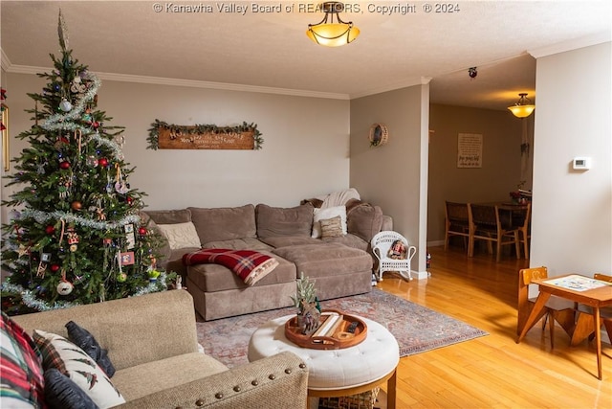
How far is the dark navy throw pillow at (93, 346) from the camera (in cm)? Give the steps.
Edges: (66, 323), (115, 370)
Actual span ~ 27.1 cm
Apparent span = sqrt((115 - 66)**2 + (370 - 323)**2) = 68 px
Focal length ~ 440 px
Distance = focal length * actual span / apparent span = 440 * 27.1 / 68 = 175.4 cm
